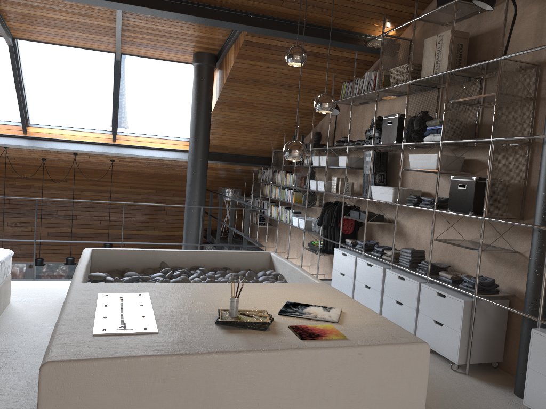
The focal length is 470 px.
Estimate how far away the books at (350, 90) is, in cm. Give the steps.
Opposite edges: (350, 81), (348, 97)
Physical span ≈ 21.1 cm
Span in pixels = √((350 − 348)² + (97 − 81)²) = 16 px
Distance = focal length × physical span ÷ span in pixels = 470 × 21.1 ÷ 16 = 619.8 cm
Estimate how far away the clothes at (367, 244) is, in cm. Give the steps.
Opposite edges: (357, 243), (378, 243)
Physical span ≈ 23.3 cm
Span in pixels = 378 − 357 = 21 px
Distance = focal length × physical span ÷ span in pixels = 470 × 23.3 ÷ 21 = 521.5 cm
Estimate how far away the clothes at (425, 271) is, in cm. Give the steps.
Opposite edges: (416, 271), (438, 271)
Physical span ≈ 19.8 cm
Span in pixels = 438 − 416 = 22 px
Distance = focal length × physical span ÷ span in pixels = 470 × 19.8 ÷ 22 = 423.0 cm
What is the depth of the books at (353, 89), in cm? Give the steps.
Opposite edges: (353, 80), (351, 96)
Physical span ≈ 19.9 cm
Span in pixels = √((353 − 351)² + (96 − 80)²) = 16 px
Distance = focal length × physical span ÷ span in pixels = 470 × 19.9 ÷ 16 = 584.6 cm
